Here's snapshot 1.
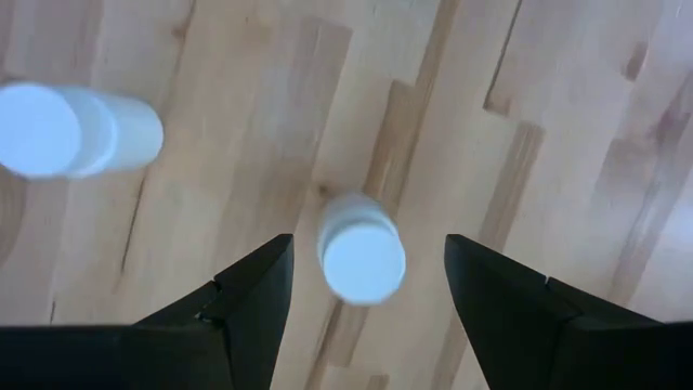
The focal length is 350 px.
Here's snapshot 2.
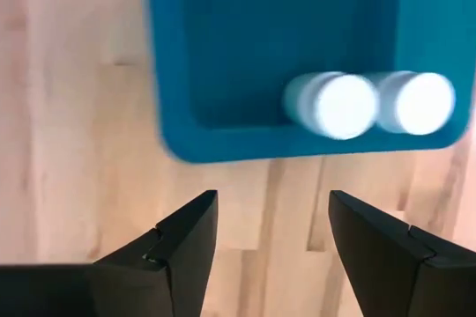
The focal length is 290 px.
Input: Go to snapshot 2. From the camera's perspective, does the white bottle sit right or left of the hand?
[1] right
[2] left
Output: [1] right
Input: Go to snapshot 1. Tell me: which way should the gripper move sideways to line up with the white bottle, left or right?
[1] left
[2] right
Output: [1] left
